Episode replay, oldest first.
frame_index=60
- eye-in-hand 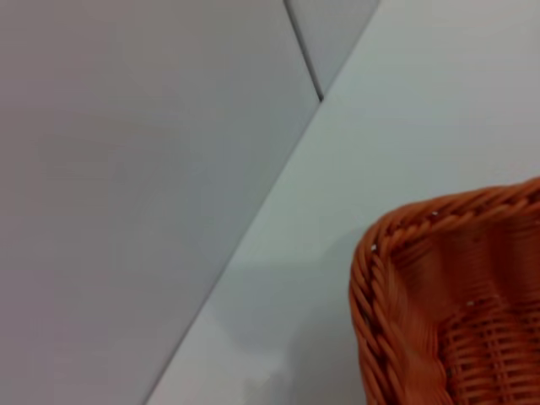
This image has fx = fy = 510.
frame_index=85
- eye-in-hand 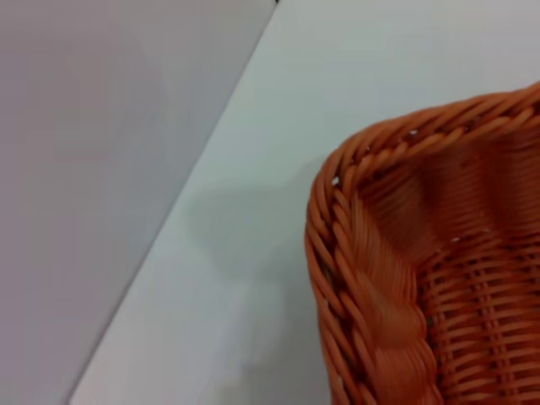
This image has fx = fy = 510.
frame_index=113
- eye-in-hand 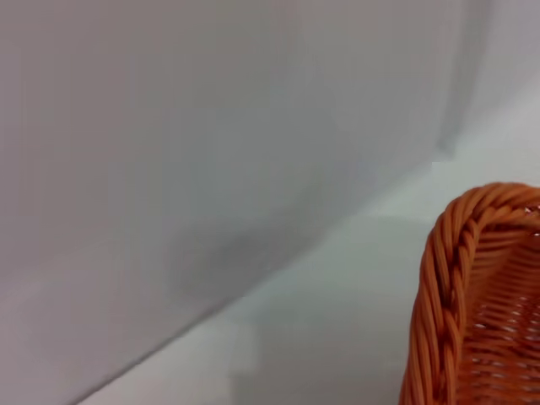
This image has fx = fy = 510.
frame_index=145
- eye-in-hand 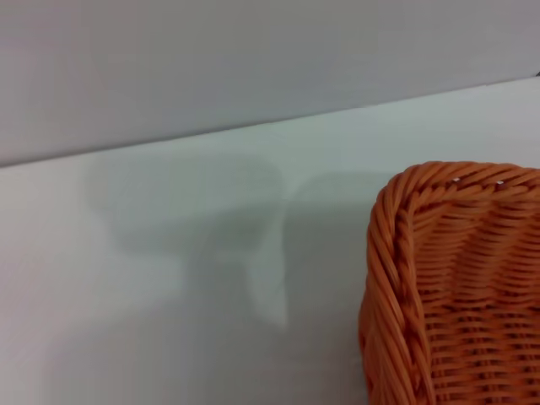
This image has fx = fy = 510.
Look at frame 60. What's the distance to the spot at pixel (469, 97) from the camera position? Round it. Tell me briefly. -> Roughly 41 cm.
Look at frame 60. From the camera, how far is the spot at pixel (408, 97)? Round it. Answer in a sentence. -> The camera is 43 cm from the spot at pixel (408, 97).
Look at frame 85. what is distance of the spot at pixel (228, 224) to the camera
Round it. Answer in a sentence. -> It's about 34 cm away.
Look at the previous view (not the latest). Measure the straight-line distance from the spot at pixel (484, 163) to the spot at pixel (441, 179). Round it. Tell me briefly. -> 4 cm or so.
